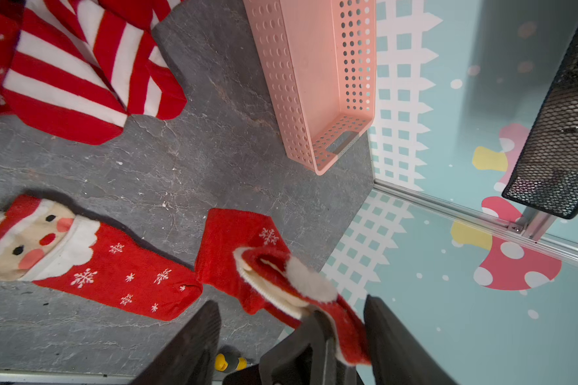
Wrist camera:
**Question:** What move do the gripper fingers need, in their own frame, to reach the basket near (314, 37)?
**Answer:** Move 0.044 m right, 0.139 m up and 0.404 m forward.

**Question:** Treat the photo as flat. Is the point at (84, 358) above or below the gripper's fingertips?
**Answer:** The point at (84, 358) appears below the gripper's fingertips in the photo.

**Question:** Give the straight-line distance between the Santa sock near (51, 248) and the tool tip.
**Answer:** About 0.276 m straight-line.

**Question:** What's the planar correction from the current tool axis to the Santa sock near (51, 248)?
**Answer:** To center the Santa sock near (51, 248) on the tool axis, the gripper moves 0.244 m left and 0.062 m down.

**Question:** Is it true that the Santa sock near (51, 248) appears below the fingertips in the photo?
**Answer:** No.

